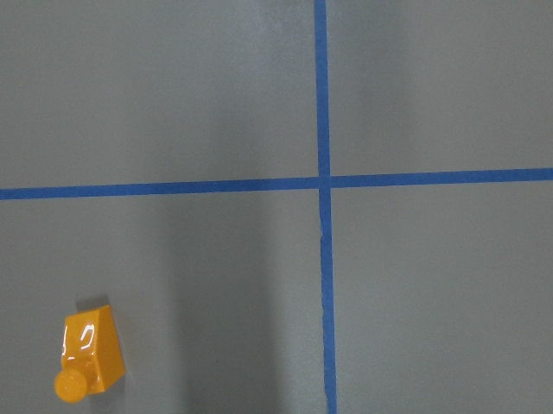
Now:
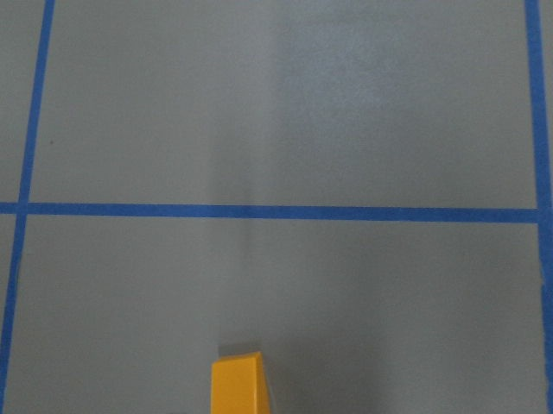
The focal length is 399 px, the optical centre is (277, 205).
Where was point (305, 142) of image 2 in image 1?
[134, 128]
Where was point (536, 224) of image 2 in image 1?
[317, 189]
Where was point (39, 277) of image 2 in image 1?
out of view
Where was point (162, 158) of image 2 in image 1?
[12, 147]
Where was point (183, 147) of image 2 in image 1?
[30, 136]
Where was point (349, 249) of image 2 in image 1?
[174, 218]
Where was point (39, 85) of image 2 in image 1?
out of view
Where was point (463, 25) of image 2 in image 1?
[261, 18]
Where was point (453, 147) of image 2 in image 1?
[253, 128]
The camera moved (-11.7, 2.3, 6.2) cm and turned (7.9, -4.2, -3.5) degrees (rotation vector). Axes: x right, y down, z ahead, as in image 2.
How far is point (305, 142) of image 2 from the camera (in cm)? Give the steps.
In image 1: (134, 128)
Lens distortion: small
Without the rotation = (134, 128) rotated by (-7.9, 4.2, 3.5) degrees = (172, 178)
Shift in x = 172 - 305 = -133 px
Pixels from centre = 172 - 277 = -105 px
Depth = (focal length * move right - pixels from centre * move ahead) / shift = (399 * (-11.7) - (-105) * 6.2) / (-133) = (-4668.3 - (-651)) / (-133) = -4017.3 / (-133) = 30.2 cm
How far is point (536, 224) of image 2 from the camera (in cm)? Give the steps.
In image 1: (317, 189)
Lens distortion: small
Without the rotation = (317, 189) rotated by (-7.9, 4.2, 3.5) degrees = (346, 248)
Shift in x = 346 - 536 = -190 px
Pixels from centre = 346 - 277 = 69 px
Depth = (focal length * move right - pixels from centre * move ahead) / shift = (399 * (-11.7) - 69 * 6.2) / (-190) = (-4668.3 - 427.8) / (-190) = -5096.1 / (-190) = 26.8 cm
